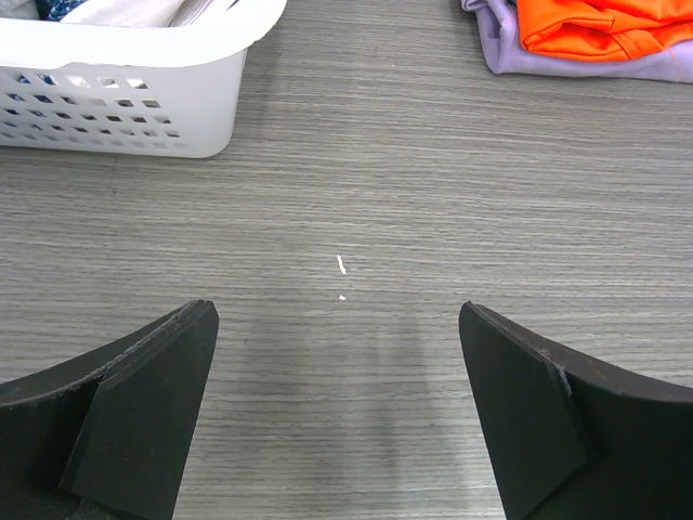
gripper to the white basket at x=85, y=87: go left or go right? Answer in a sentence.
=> Measured against the claw, the white basket at x=85, y=87 lies left.
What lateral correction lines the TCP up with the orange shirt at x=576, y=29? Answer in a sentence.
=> The lateral offset of the orange shirt at x=576, y=29 from the gripper fingertips is 0.140 m right.
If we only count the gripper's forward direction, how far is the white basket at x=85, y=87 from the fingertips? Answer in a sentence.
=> Counting only the direction the gripper points, the white basket at x=85, y=87 is ahead of the jaw tips by 0.073 m.
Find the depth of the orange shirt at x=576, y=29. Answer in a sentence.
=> The orange shirt at x=576, y=29 has a depth from the camera of 0.248 m.
